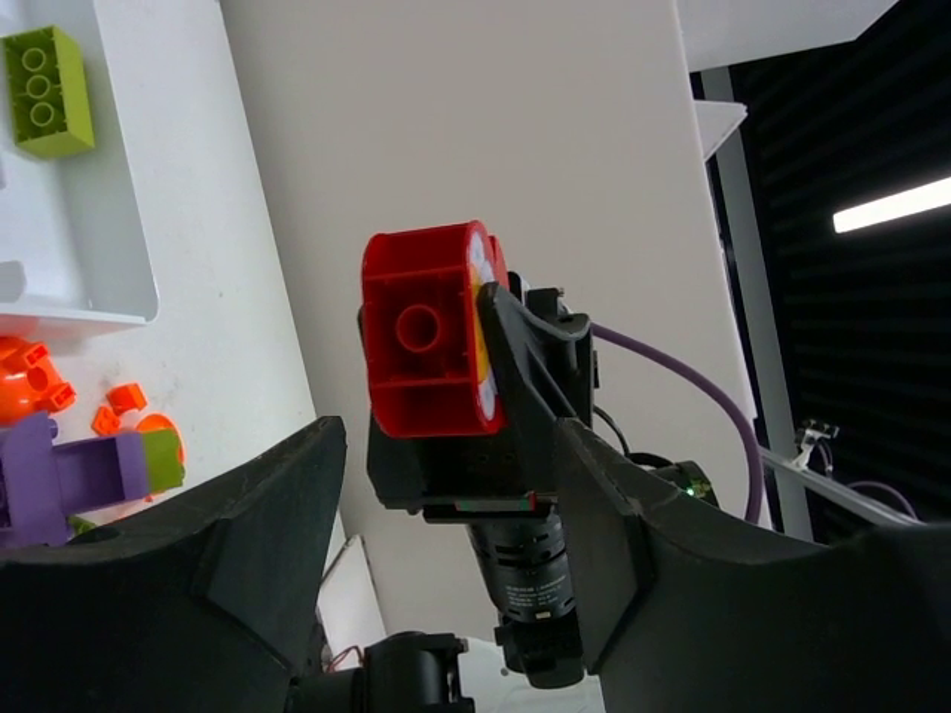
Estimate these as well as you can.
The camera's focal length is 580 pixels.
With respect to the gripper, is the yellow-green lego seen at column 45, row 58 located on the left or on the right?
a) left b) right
a) left
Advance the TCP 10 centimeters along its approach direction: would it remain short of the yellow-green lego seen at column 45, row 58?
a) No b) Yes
b) Yes
